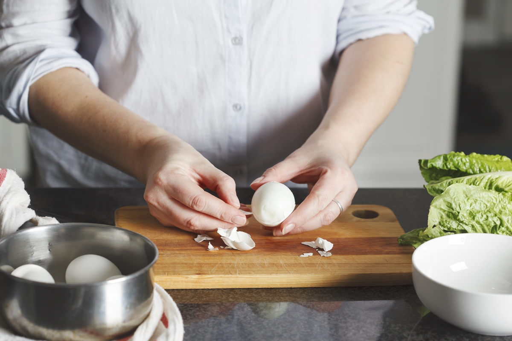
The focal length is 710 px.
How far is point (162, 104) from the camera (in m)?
1.061
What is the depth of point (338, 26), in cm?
111.2
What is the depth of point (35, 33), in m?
1.004
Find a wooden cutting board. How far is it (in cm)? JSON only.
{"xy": [281, 254], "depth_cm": 80.2}
